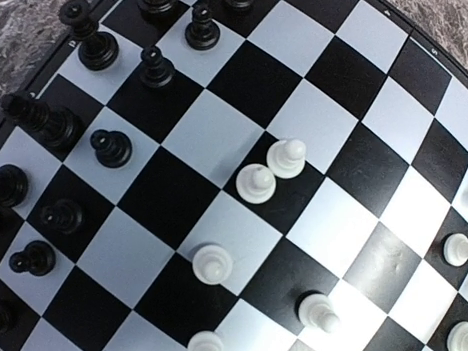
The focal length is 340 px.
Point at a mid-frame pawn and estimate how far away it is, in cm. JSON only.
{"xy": [212, 262], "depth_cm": 13.5}
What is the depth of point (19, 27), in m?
0.165
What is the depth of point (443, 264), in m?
0.138
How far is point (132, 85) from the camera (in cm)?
14.4
